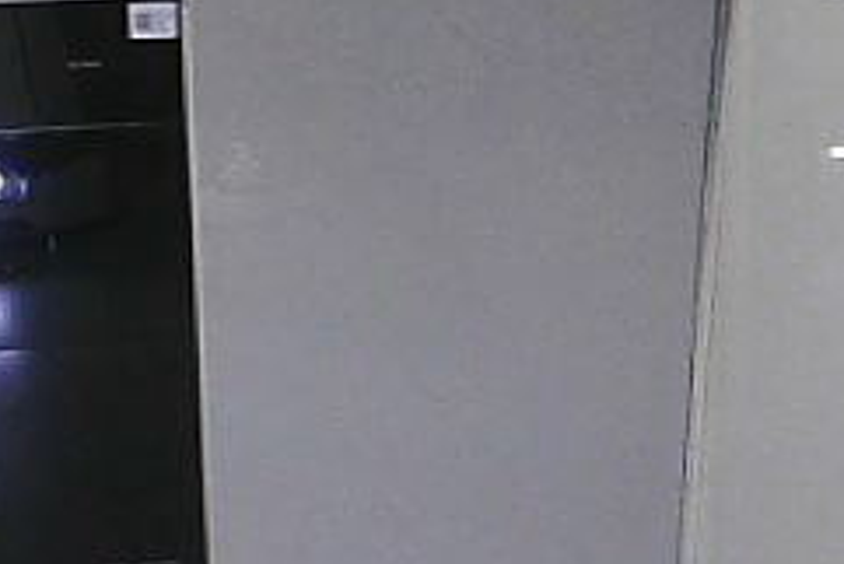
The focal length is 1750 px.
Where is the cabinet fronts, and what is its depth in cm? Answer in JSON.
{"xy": [436, 271], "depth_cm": 156.7}
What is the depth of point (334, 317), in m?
1.578
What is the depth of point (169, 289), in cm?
155.8
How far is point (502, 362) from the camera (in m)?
1.609
